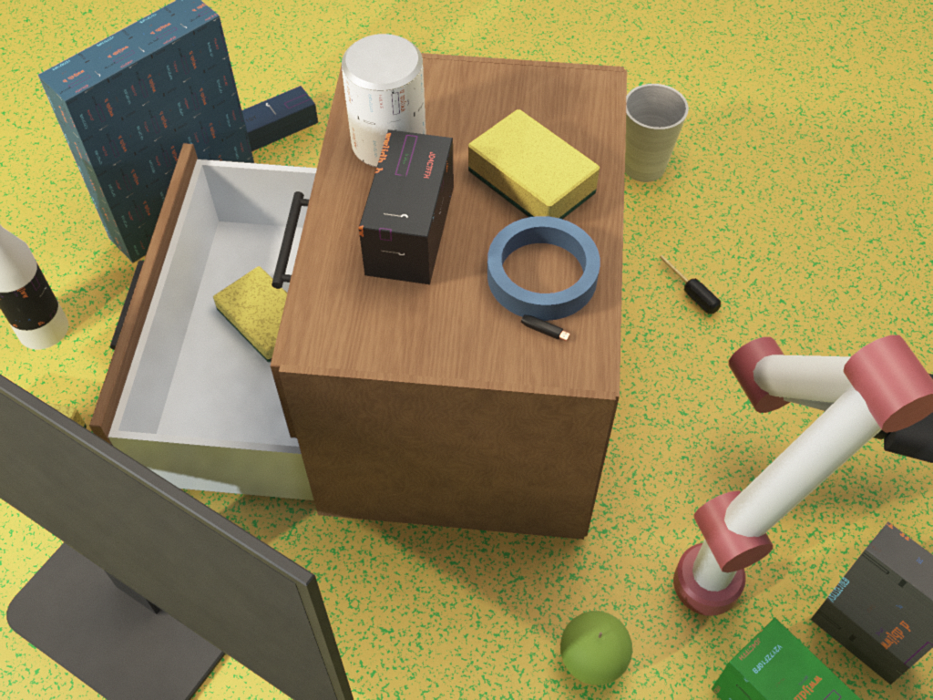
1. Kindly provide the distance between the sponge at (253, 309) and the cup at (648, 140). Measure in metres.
I get 0.53 m.
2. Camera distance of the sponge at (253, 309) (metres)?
Somewhere near 1.27 m.
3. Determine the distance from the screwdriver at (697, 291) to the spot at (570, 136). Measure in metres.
Around 0.32 m.
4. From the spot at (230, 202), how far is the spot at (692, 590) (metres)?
Around 0.73 m.
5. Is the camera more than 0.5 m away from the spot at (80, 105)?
yes
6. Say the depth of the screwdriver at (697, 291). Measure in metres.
1.31 m or so.
